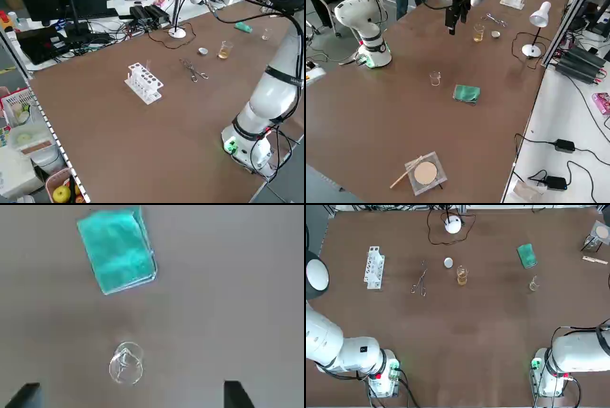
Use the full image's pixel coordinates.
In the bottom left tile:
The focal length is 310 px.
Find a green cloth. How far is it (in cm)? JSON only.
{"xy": [117, 250], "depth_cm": 57.0}
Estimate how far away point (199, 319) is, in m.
0.602
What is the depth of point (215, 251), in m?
0.583
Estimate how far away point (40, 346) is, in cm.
61.3
